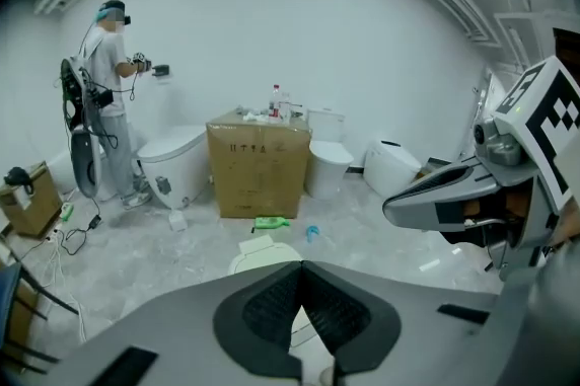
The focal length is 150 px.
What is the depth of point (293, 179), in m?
0.929
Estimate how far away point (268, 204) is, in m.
1.009
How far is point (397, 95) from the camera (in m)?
1.499
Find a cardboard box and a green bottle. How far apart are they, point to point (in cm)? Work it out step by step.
Cardboard box: at (259, 164), depth ≈ 83.4 cm
Green bottle: at (272, 223), depth ≈ 103.7 cm
Difference across the image ≈ 37.8 cm
Depth difference = 103.7 - 83.4 = 20.3 cm
Straight-line distance = sqrt(difference across the image^2 + depth difference^2) = sqrt(37.8^2 + 20.3^2) = 42.9 cm
